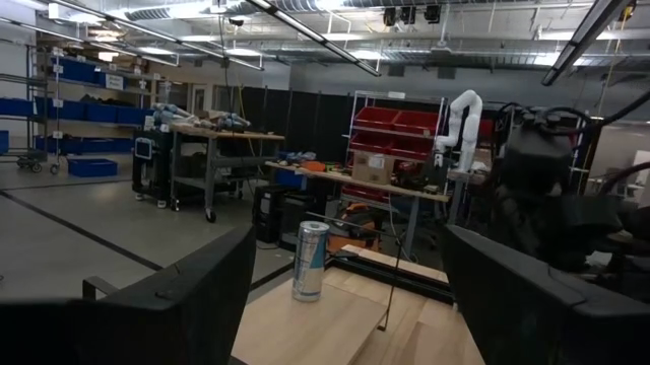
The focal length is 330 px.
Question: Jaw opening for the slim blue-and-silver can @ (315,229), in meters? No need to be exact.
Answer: 0.05 meters

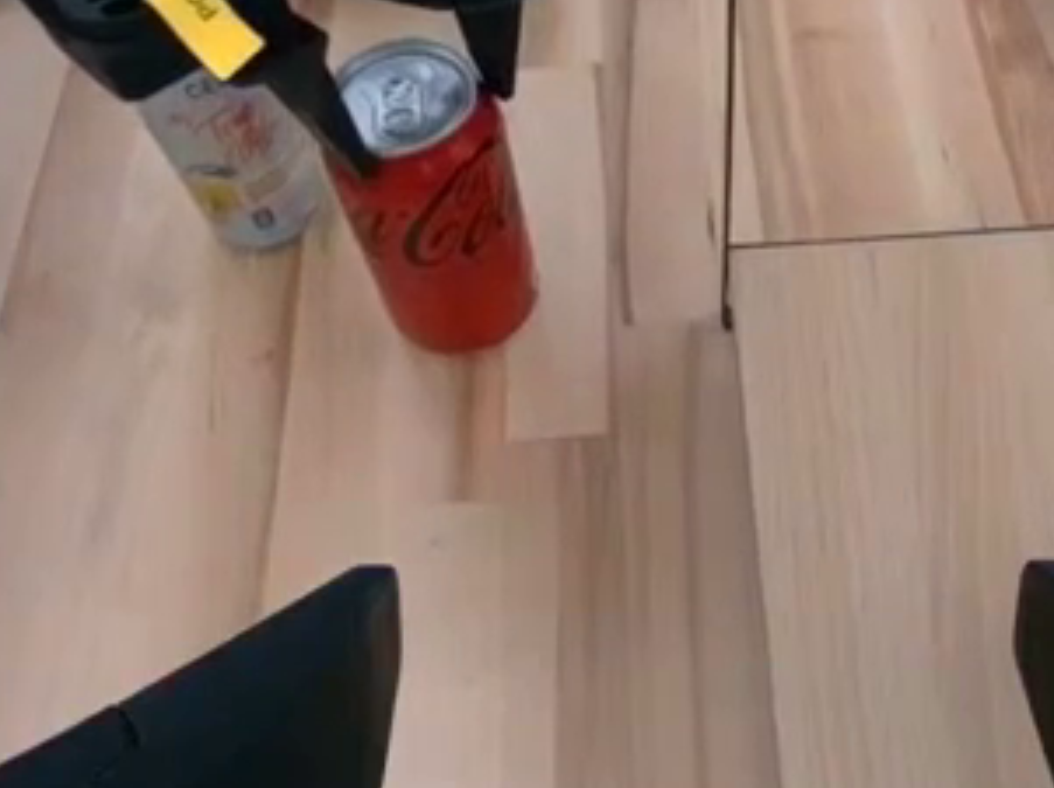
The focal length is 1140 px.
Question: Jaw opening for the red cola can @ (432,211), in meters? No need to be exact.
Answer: 0.06 meters

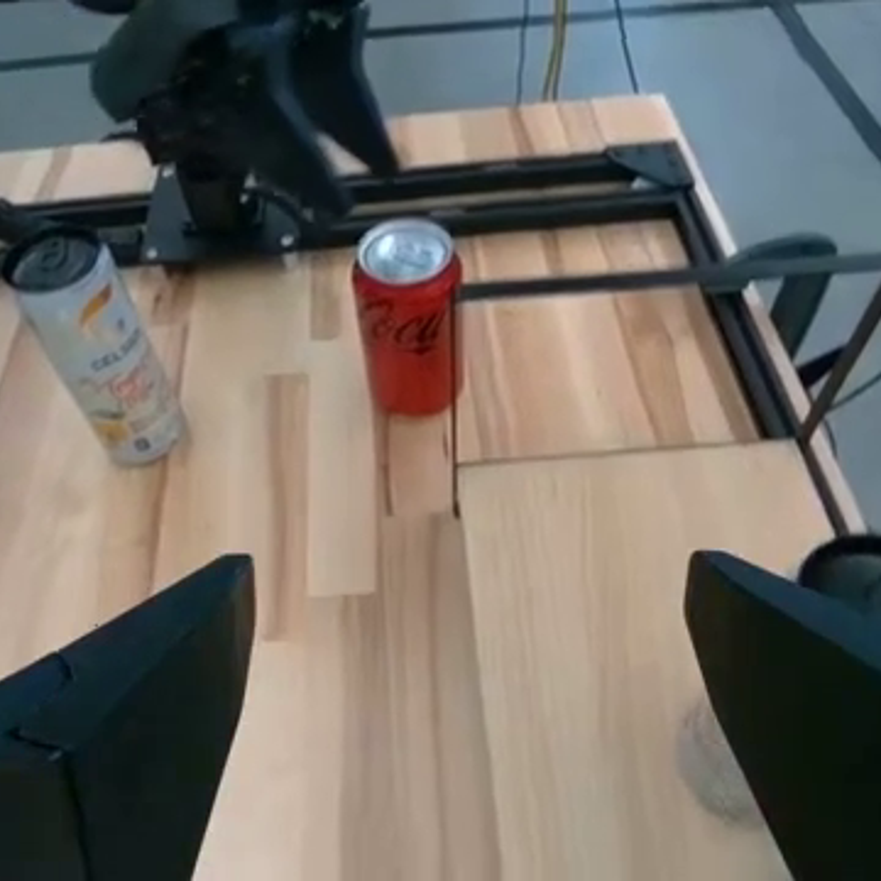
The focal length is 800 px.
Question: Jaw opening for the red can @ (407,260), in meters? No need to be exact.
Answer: 0.06 meters

